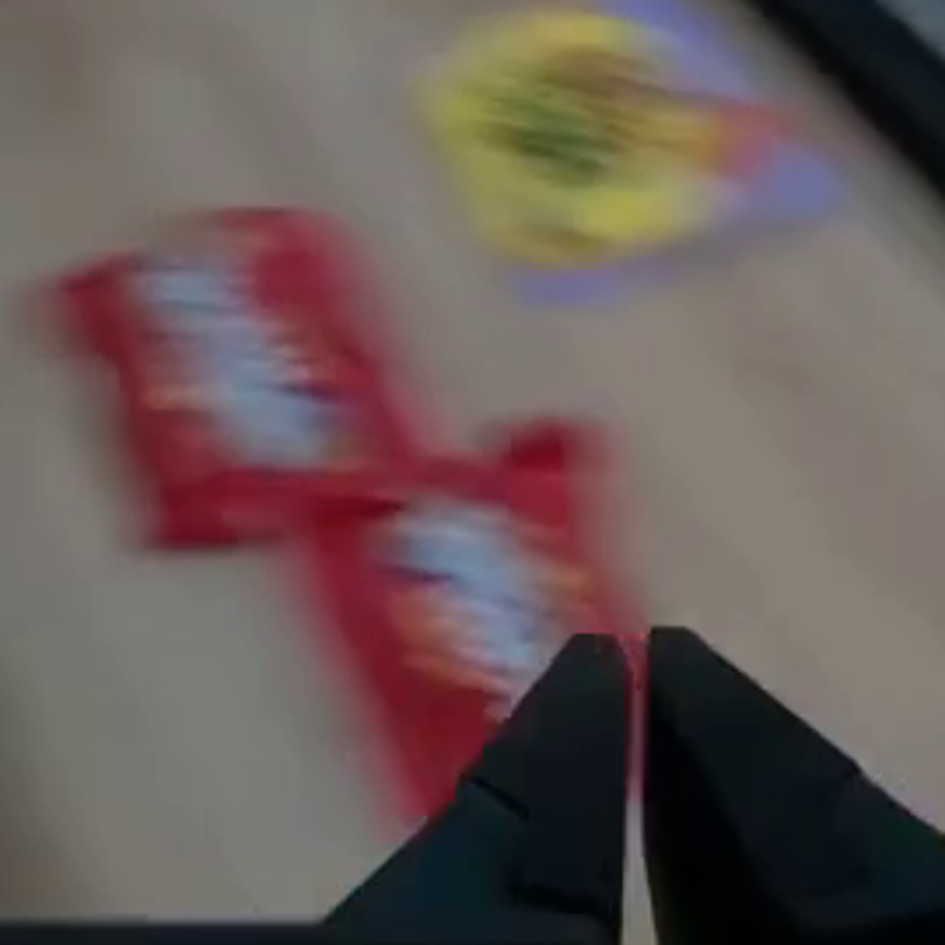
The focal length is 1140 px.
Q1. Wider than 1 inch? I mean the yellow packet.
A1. Yes

